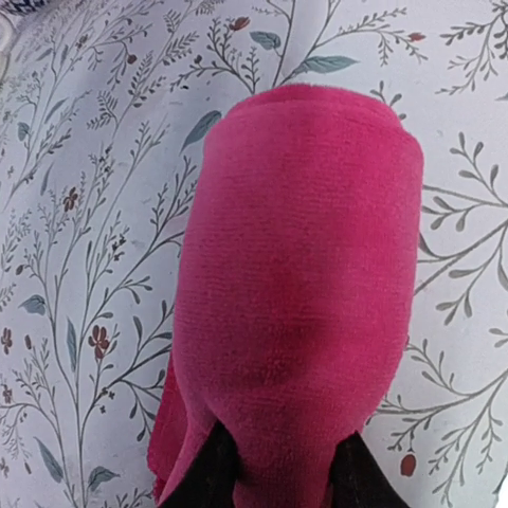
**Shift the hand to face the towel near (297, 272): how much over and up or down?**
Move the gripper 0.1 inches to the right and 2.1 inches up.

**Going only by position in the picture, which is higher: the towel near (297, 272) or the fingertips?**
The towel near (297, 272) is higher in the picture.

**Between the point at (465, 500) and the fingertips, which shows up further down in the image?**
In the image, the point at (465, 500) appears further down.

